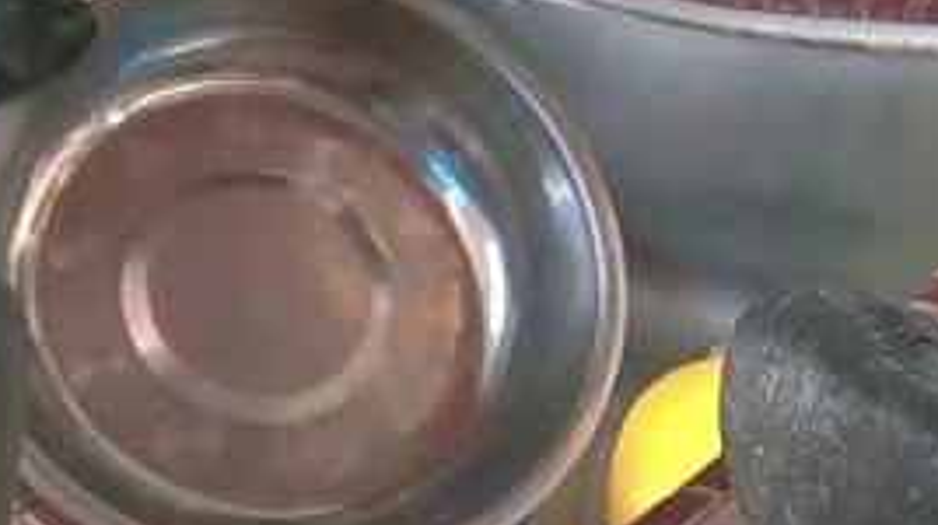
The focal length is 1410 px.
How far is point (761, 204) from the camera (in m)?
0.531
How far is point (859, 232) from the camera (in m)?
0.499
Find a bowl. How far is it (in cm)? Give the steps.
Location: (299, 225)
Opposite edges: (46, 88), (545, 494)
Apparent size = √((545 - 46)² + (494 - 88)²) = 643 px
Actual size ≈ 13.2 cm
Depth = focal length · actual size / apparent size = 1410 · 13.2 / 643 = 28.9 cm
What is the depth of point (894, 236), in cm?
48.7
